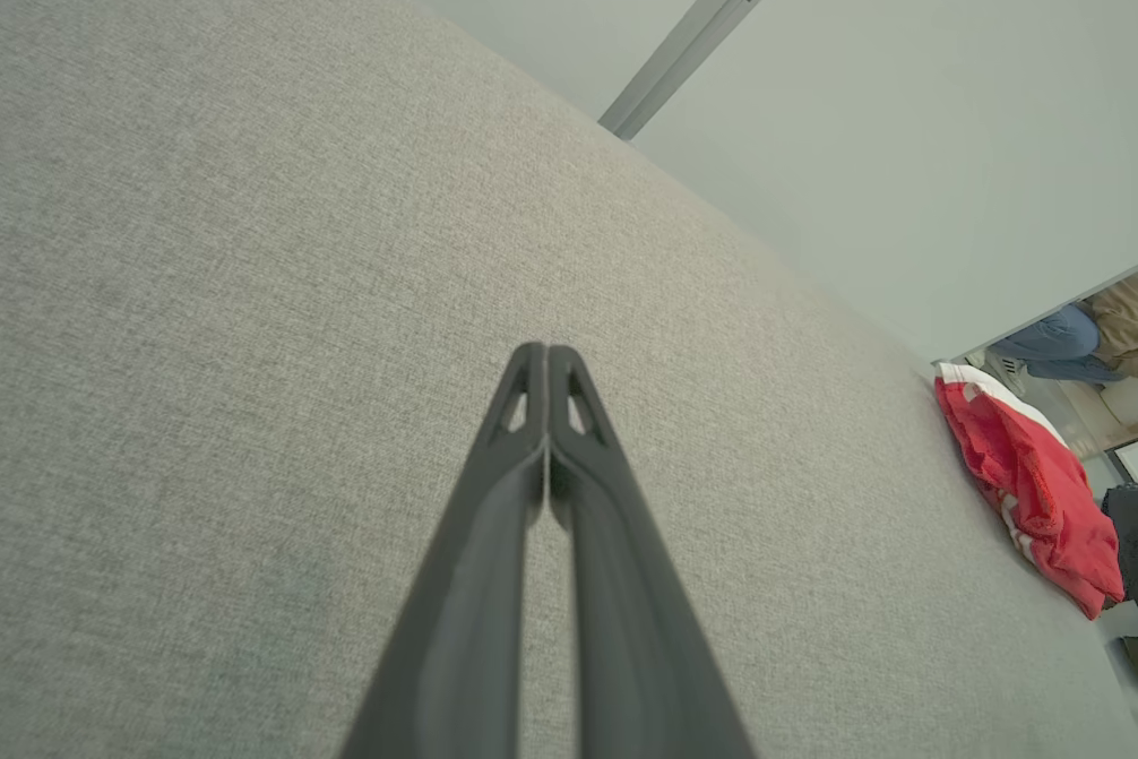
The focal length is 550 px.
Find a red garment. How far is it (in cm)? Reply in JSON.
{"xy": [1032, 489], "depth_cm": 42.7}
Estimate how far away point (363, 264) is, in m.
0.212
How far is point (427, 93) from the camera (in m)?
0.298
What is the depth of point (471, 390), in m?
0.210
